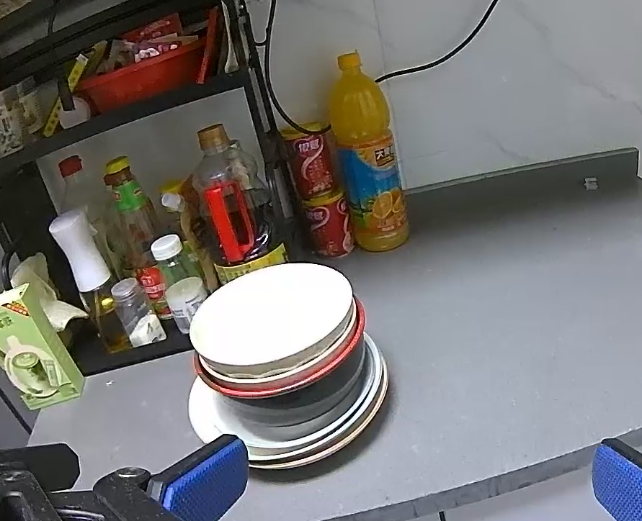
Which is farther from the spot the photo was taken from, the point at <408, 494> or the point at <517, 135>?
Options: the point at <408, 494> | the point at <517, 135>
the point at <517, 135>
What's the distance to the point at <282, 396> from the camera position?
Options: 60 inches | 32 inches | 17 inches
17 inches
What distance is the point at <117, 173> from the camera at?
Options: 15 inches | 25 inches
25 inches
Please compute the straight-line distance between the point at <158, 168> and the point at <117, 173>.
Options: 5 inches | 8 inches
5 inches
What's the range from the camera to the point at <441, 37>?
Options: 27 inches | 8 inches | 18 inches | 12 inches
27 inches
What distance separates the point at <611, 183> from the camera?
Options: 31 inches | 51 inches | 18 inches
31 inches
Range to the point at <158, 168>?
Options: 30 inches | 124 inches | 61 inches | 15 inches
30 inches
